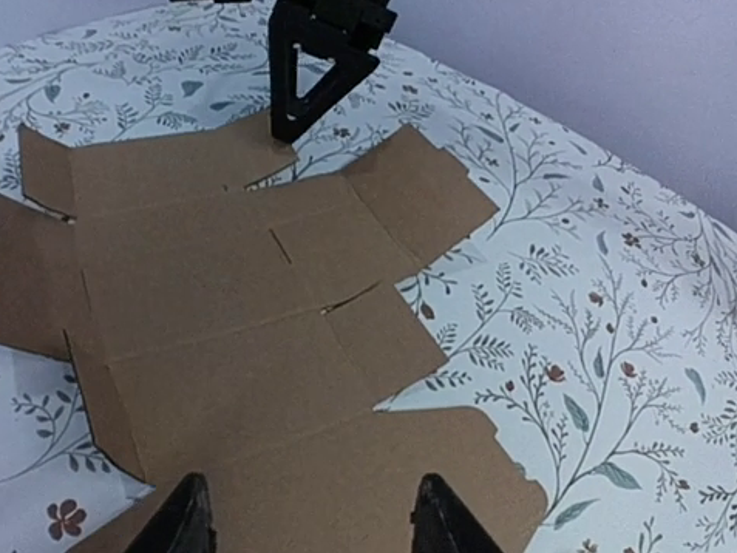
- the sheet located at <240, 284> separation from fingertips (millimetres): 183
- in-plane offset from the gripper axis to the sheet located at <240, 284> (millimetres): left by 38, then down by 52
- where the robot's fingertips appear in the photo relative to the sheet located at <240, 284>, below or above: below
